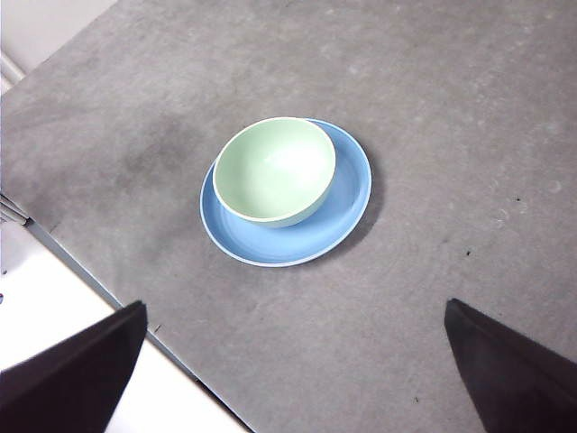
Does the spot at pixel (x=105, y=139) sit beyond the 1.3 m mark from the camera? True or false?
False.
Which object lies further away from the lens, the spot at pixel (x=11, y=221) or the spot at pixel (x=361, y=400)? Answer in a sentence.
The spot at pixel (x=11, y=221) is deeper.
Estimate the true distance between the spot at pixel (x=5, y=165) and the spot at pixel (x=288, y=169). Tell me briefly.
Around 0.445 m, point to point.
depth from camera for the spot at pixel (x=329, y=177)
Tell me briefly.
About 0.423 m.
Find which of the spot at pixel (x=288, y=169) and the spot at pixel (x=5, y=165) lies farther from the camera. Answer in a sentence.
The spot at pixel (x=5, y=165) is the farther one.
i need the depth for the spot at pixel (x=2, y=151)
Tell me briefly.
0.629 m or so.
